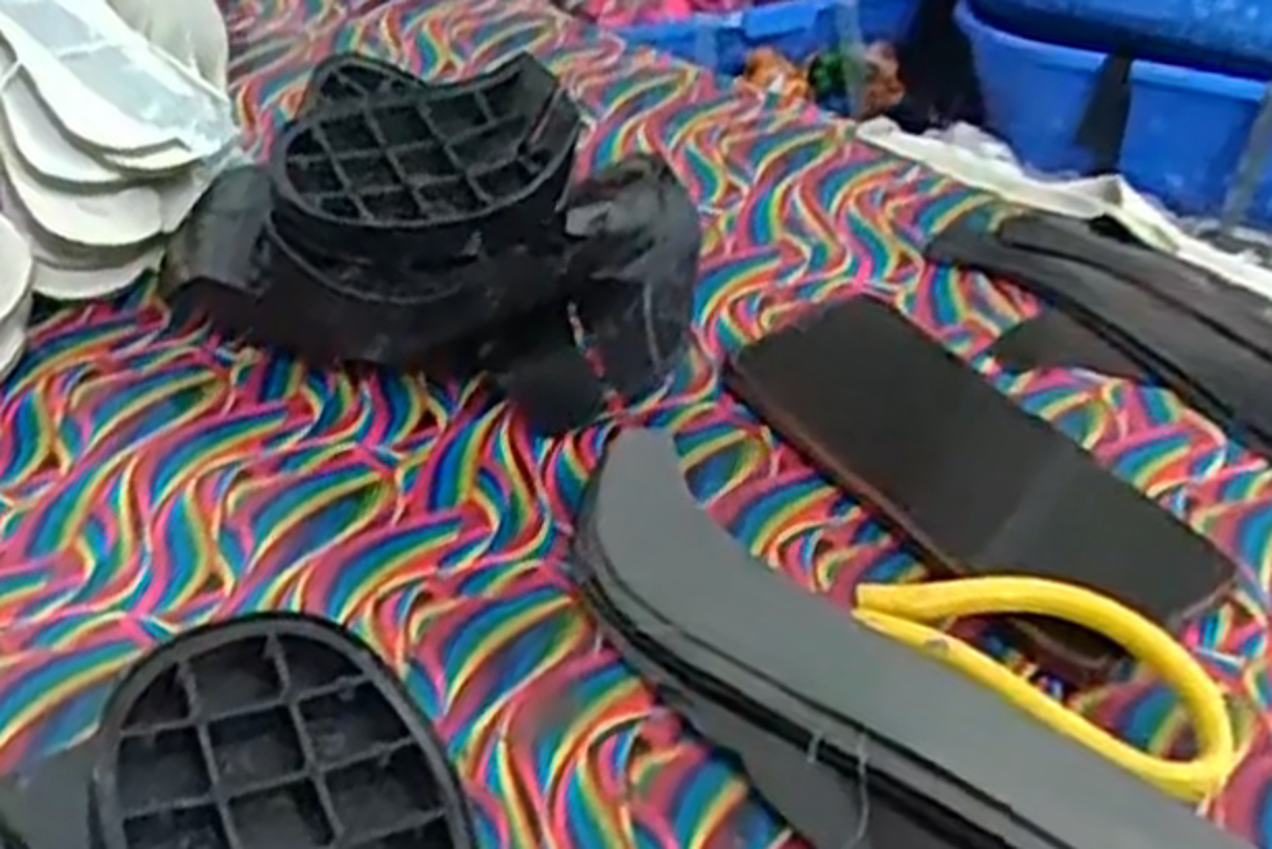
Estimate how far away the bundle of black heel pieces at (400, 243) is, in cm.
55.8
